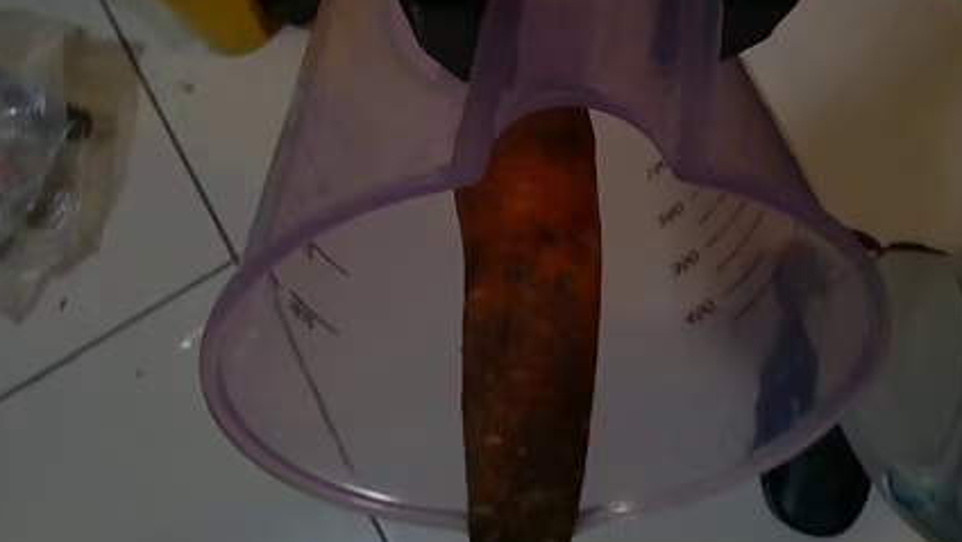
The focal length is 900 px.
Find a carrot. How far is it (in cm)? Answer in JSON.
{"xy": [532, 214], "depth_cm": 10.8}
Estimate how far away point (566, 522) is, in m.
0.108
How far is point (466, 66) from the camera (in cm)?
9.1
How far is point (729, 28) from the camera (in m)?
0.089
